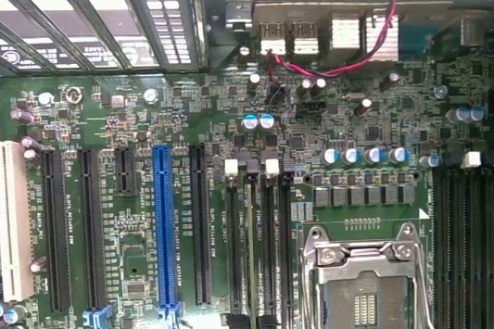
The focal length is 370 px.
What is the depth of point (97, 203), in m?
0.209
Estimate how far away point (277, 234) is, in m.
0.214
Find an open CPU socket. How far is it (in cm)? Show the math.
Position in the image: (368, 300)
Endpoints: (301, 302), (428, 299)
Apparent span = √((428 − 301)² + (302 − 299)²) = 127 px
Actual span ≈ 7.6 cm
Distance = focal length × actual span ÷ apparent span = 370 × 7.6 ÷ 127 = 22.1 cm
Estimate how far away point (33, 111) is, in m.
0.205
